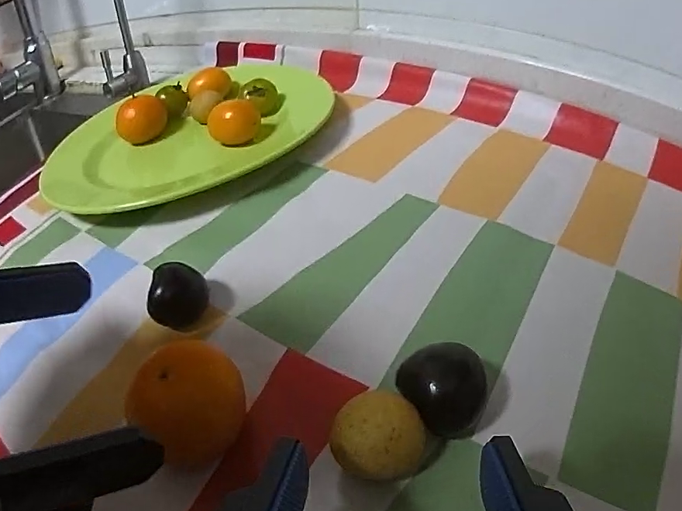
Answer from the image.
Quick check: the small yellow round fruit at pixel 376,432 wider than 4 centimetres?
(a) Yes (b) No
(b) No
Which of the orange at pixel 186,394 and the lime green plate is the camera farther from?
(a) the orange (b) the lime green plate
(b) the lime green plate
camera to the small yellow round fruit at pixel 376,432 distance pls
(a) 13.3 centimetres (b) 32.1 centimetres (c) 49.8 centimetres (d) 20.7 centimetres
(a) 13.3 centimetres
